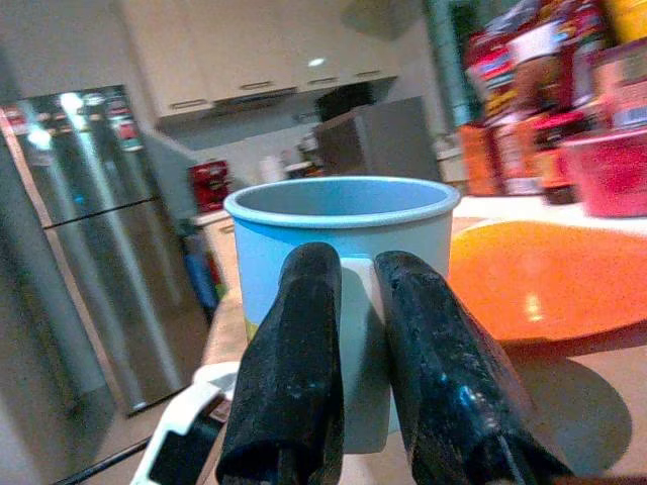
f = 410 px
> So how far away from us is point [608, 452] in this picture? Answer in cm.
Around 14 cm.
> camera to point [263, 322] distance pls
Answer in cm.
Around 7 cm.
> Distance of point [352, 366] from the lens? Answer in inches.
Around 3 in.
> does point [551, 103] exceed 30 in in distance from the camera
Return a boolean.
False
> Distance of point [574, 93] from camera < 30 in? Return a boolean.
True
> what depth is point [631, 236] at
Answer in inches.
Around 12 in.
